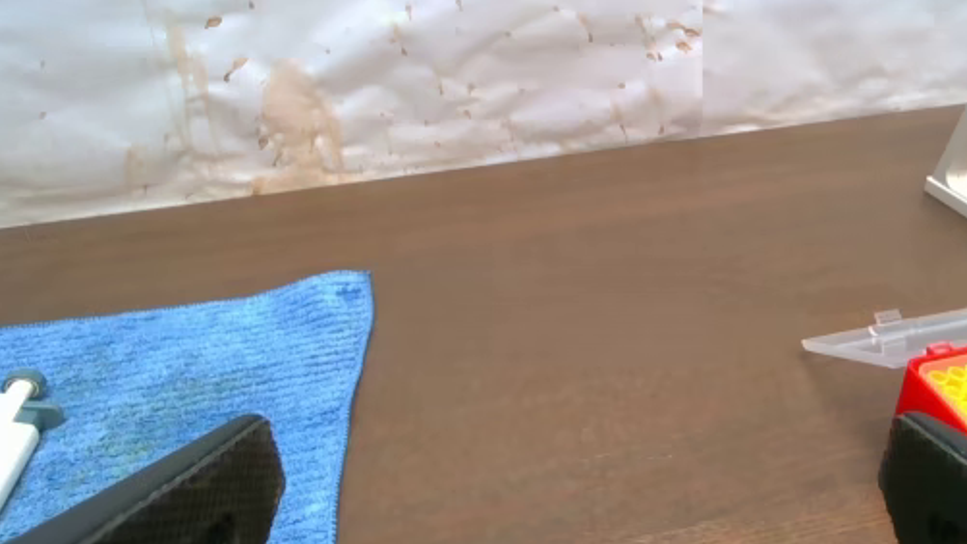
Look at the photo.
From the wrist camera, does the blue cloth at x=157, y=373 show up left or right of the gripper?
left
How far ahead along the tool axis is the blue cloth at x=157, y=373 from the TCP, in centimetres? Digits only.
20.4
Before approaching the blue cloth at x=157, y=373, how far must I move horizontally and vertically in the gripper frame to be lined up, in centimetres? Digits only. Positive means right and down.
[-25.7, 17.2]
